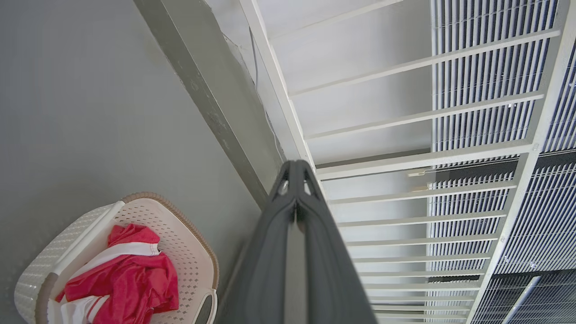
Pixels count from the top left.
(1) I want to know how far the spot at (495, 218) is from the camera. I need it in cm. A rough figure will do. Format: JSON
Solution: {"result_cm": 99}
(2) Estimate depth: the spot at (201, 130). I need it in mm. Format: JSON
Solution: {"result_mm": 690}
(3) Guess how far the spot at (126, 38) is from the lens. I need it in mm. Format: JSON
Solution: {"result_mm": 493}
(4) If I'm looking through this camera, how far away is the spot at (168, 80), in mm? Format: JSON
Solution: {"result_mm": 593}
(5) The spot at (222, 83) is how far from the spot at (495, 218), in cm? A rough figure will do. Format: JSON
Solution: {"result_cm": 133}
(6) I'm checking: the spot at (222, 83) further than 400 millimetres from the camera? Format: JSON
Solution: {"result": true}
